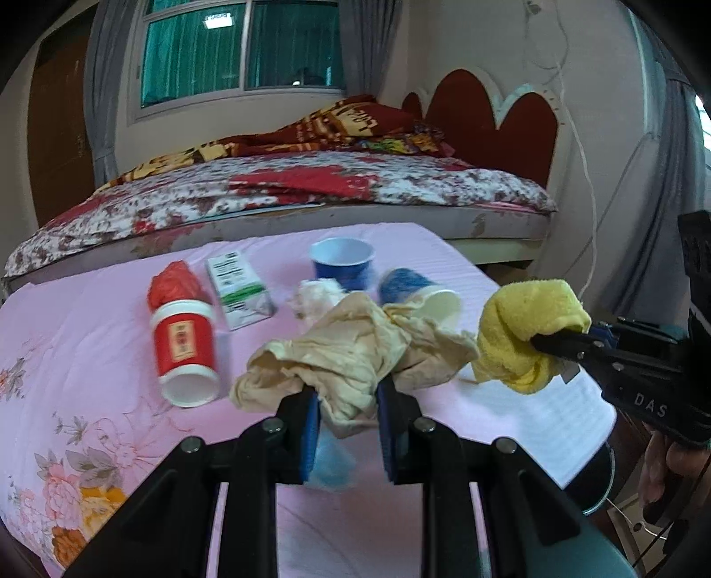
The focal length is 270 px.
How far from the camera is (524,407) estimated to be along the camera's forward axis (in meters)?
0.209

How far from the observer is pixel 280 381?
10.7cm

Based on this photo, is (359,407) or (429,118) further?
(429,118)

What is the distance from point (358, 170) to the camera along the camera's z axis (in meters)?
0.644

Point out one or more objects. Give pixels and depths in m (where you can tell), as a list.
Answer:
- pink table (79, 338)
- beige rag (350, 356): 0.104 m

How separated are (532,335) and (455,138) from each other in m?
1.515

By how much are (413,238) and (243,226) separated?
1.135 ft

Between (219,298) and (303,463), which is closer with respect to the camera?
(303,463)

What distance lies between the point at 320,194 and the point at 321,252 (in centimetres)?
25.6

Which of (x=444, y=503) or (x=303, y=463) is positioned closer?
(x=444, y=503)

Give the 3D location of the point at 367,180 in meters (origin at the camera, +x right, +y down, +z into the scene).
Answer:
(0.046, -0.290, 0.593)

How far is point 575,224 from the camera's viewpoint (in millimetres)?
752

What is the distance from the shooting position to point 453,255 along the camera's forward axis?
0.460 metres

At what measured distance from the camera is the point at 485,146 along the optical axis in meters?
1.042

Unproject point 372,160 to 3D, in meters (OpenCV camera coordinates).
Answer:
(0.092, -0.536, 0.916)

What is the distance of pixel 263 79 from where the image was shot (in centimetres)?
138.7

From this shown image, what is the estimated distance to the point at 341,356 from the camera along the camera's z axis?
10.3 centimetres

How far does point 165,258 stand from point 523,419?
58.8cm
